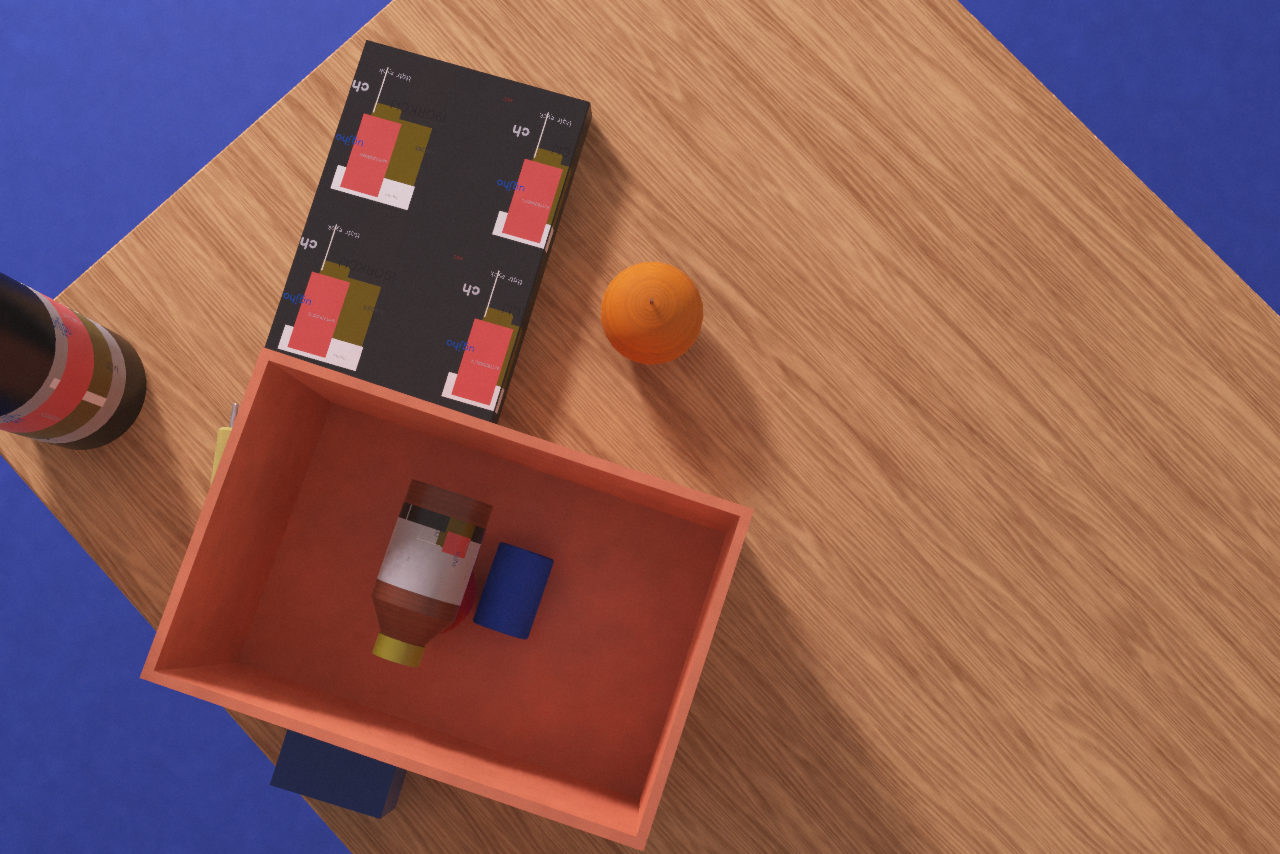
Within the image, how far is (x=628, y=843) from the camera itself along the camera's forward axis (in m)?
0.81

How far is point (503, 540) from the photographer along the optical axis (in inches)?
39.41

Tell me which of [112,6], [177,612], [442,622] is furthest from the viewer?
[112,6]

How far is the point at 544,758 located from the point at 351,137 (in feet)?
1.46

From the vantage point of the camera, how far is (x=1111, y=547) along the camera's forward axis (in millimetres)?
998

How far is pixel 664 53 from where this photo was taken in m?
1.05

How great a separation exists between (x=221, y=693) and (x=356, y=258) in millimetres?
320

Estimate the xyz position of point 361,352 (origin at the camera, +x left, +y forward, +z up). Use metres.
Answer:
(0.189, 0.992, 0.051)

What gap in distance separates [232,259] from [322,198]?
0.08 metres

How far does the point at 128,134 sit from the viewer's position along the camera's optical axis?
187.7 centimetres

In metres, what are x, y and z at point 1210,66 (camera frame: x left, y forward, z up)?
(-0.729, 1.871, 0.461)

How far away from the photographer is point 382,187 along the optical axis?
1007mm

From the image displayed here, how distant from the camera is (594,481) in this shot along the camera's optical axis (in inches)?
36.86

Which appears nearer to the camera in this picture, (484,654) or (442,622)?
(442,622)

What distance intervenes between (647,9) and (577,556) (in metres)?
0.40

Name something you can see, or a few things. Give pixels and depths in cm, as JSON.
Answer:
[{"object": "bottle", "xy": [426, 569], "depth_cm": 88.1}, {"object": "block", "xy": [337, 775], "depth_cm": 93.2}]

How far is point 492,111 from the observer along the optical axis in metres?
1.01

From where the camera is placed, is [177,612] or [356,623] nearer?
[177,612]
